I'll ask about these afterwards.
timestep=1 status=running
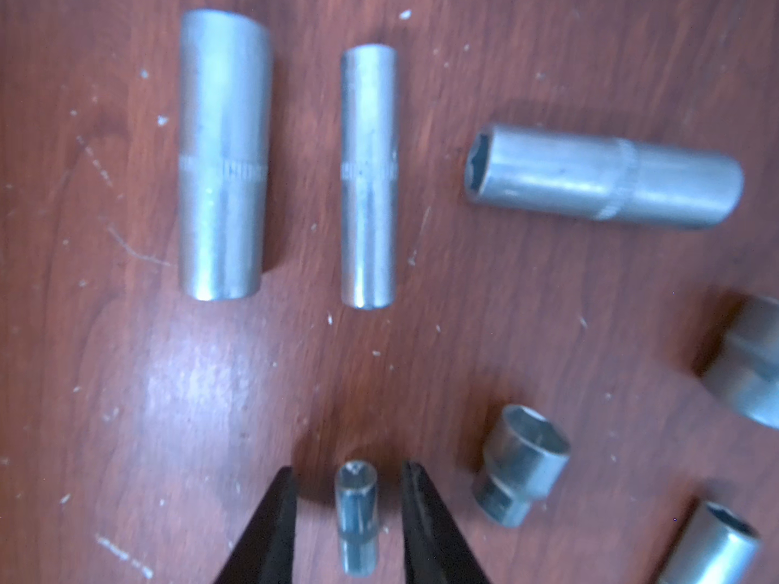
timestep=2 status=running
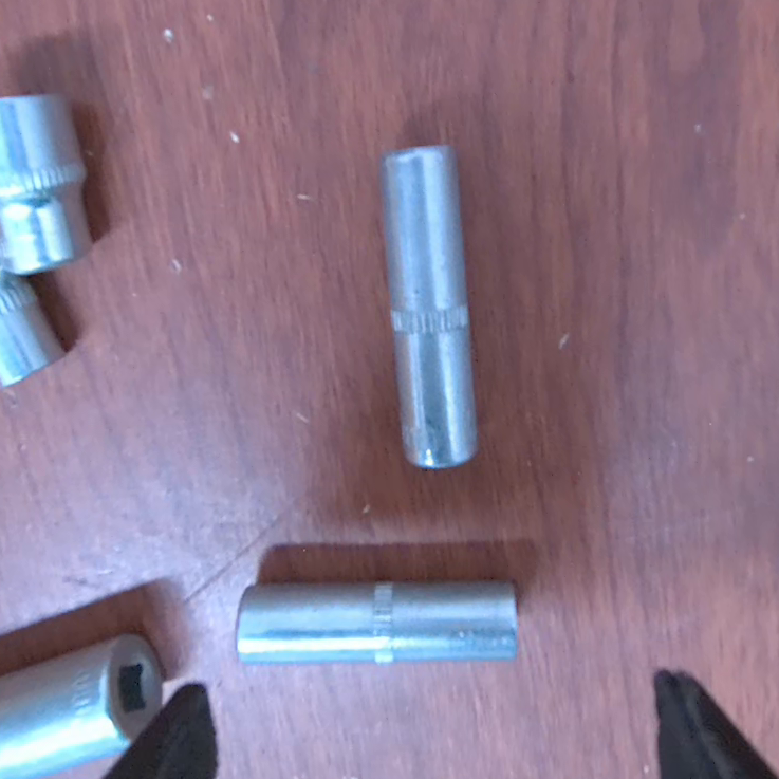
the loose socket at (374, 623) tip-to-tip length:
1.8 inches.
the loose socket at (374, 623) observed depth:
4.5 inches.
